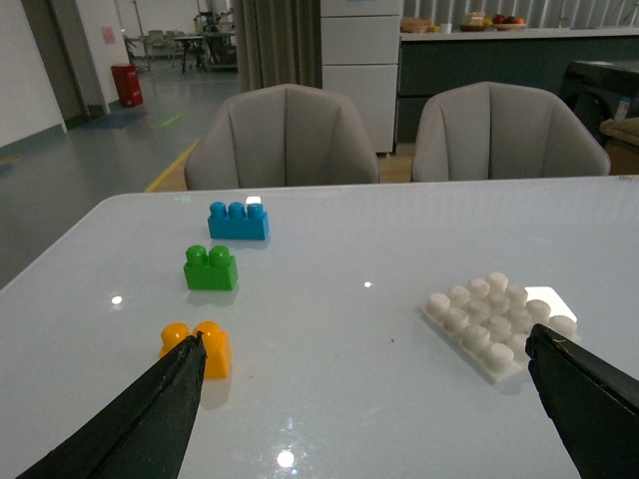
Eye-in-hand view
### Is the separation between the yellow block located at (217, 357) and the tool tip below 0.5m?
A) No
B) Yes
B) Yes

